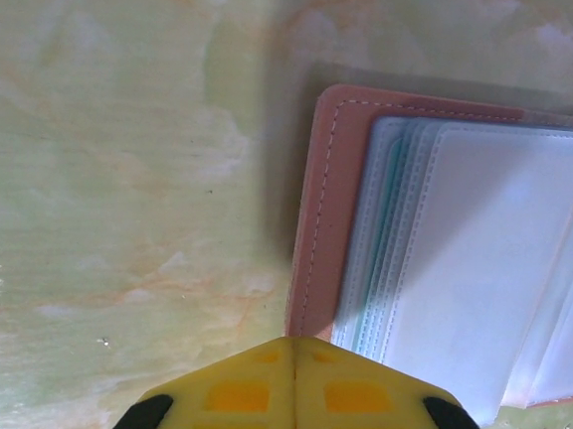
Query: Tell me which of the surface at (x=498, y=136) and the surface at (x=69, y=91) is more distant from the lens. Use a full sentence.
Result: In this photo, of the surface at (x=498, y=136) and the surface at (x=69, y=91), the more distant one is the surface at (x=498, y=136).
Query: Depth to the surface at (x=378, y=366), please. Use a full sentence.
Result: The surface at (x=378, y=366) is at a depth of 0.074 metres.
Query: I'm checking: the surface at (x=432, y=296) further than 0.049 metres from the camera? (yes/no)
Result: yes
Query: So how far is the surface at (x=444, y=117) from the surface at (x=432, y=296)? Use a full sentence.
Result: The surface at (x=444, y=117) and the surface at (x=432, y=296) are 0.044 metres apart.
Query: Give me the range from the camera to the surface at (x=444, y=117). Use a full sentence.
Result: The camera's distance to the surface at (x=444, y=117) comes out to 0.088 metres.
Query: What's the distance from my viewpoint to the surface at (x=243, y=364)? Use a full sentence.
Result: In camera coordinates, the surface at (x=243, y=364) has a depth of 0.076 metres.
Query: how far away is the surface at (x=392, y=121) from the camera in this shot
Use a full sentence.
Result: The z-distance from the camera to the surface at (x=392, y=121) is 0.080 metres.
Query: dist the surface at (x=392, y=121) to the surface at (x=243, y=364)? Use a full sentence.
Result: From the surface at (x=392, y=121) to the surface at (x=243, y=364) it is 0.057 metres.
